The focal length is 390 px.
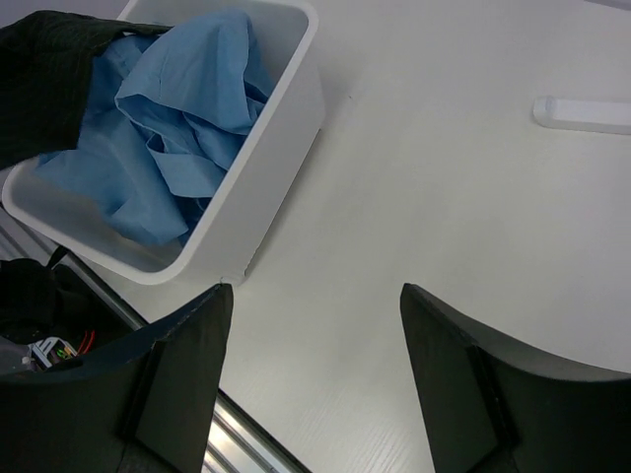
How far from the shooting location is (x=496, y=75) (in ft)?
1.709

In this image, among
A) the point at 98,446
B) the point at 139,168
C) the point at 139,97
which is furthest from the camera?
the point at 139,168

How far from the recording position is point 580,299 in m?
0.408

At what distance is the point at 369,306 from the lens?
0.459m

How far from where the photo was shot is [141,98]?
0.328m

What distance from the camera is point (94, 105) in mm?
357

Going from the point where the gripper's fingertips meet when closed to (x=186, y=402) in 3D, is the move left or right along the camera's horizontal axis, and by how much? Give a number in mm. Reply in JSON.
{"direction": "left", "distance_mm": 33}

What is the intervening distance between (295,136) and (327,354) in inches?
10.31

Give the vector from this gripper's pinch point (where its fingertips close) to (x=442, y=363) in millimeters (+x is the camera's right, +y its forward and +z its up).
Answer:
(34, -48, -13)

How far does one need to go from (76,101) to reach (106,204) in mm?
148

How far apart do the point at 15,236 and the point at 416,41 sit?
28.39 inches

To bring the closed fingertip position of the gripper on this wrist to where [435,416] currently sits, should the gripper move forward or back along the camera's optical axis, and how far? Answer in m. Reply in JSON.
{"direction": "back", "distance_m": 0.040}

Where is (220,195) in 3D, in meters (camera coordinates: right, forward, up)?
(-0.093, 0.363, 0.042)

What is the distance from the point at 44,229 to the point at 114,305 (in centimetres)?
17.9

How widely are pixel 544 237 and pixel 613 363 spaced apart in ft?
0.467

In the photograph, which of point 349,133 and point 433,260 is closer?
point 433,260

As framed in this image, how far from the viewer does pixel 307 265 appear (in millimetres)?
496

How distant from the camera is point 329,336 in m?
0.459

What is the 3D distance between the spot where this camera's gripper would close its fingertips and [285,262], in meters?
0.359

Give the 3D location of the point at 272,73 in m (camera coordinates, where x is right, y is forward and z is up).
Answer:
(-0.066, 0.537, 0.234)

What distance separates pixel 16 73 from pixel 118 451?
13.70 inches

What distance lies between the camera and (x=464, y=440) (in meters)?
0.085

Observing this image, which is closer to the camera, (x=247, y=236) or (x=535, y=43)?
(x=247, y=236)

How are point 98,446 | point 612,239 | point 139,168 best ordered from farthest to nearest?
point 612,239 > point 139,168 > point 98,446

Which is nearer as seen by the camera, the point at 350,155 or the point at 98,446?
the point at 98,446

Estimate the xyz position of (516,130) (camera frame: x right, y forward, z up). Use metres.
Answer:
(0.251, 0.488, 0.140)

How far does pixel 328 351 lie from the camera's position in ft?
1.490
